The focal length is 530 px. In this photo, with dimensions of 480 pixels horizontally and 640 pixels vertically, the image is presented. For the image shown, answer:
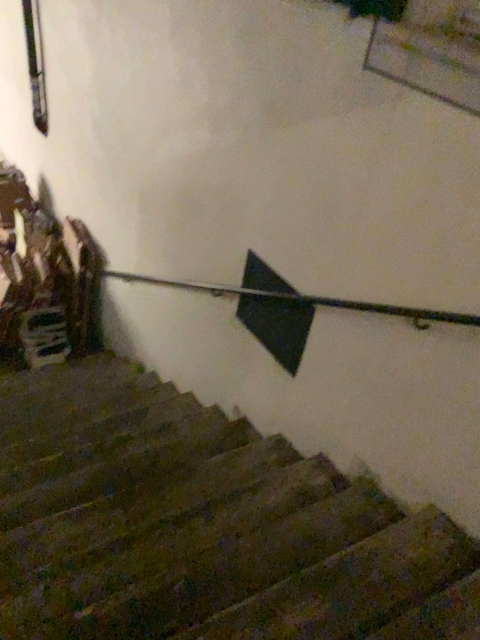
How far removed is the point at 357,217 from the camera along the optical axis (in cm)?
216

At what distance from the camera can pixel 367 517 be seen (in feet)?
7.16

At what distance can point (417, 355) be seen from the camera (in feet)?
6.76

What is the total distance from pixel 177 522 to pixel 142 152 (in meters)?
2.59

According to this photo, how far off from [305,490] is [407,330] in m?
0.87

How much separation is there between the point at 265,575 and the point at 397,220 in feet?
4.61

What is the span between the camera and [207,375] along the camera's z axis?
363cm

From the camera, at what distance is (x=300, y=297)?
2615 millimetres

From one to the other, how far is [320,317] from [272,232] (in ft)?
1.67

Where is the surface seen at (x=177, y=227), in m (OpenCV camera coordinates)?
(-0.42, -0.58, 3.58)

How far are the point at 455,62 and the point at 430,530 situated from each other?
1623 mm

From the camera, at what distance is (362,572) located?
1831mm

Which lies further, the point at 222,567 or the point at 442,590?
the point at 222,567

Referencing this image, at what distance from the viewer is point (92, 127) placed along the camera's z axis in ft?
15.0

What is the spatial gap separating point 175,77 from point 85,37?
1.66 m

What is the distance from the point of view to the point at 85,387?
4.14 meters

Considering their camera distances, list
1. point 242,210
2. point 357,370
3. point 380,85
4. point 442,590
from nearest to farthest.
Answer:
1. point 442,590
2. point 380,85
3. point 357,370
4. point 242,210

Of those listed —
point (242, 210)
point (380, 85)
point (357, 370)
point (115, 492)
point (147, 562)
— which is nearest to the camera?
point (380, 85)

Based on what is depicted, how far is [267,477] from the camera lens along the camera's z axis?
2555 mm

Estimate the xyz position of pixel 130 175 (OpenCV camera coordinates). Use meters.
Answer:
(-0.84, -1.07, 4.08)

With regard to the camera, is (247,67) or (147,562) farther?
(247,67)

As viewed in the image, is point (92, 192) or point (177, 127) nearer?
point (177, 127)

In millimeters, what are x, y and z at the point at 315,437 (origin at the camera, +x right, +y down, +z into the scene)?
(396, 649, 2762)
